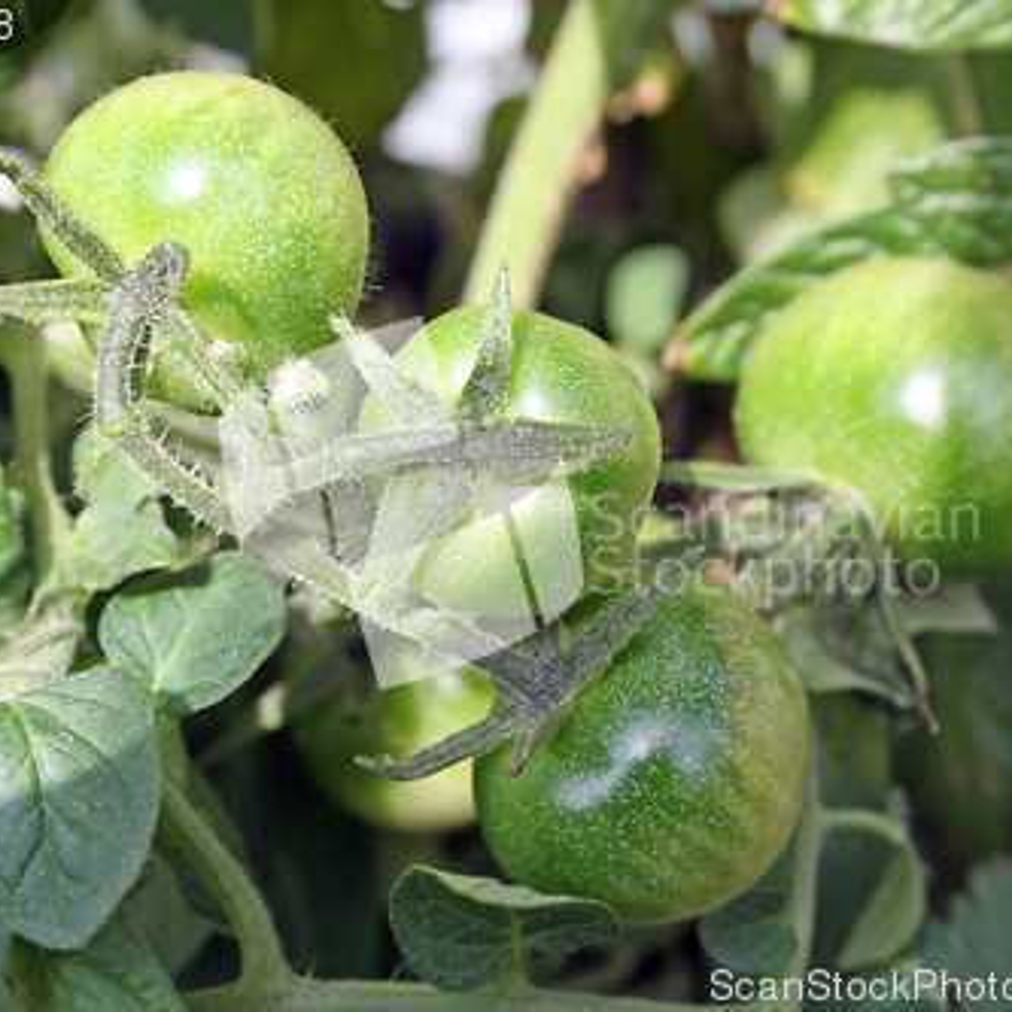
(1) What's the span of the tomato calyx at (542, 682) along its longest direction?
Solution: Estimated 3.5 cm.
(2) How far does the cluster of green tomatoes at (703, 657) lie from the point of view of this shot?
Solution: About 17.0 cm.
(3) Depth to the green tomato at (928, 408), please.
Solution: I'd estimate 19.6 cm.
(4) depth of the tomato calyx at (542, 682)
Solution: It's about 16.6 cm away.
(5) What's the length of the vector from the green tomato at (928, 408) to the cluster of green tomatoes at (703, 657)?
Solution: That's roughly 4.5 cm.
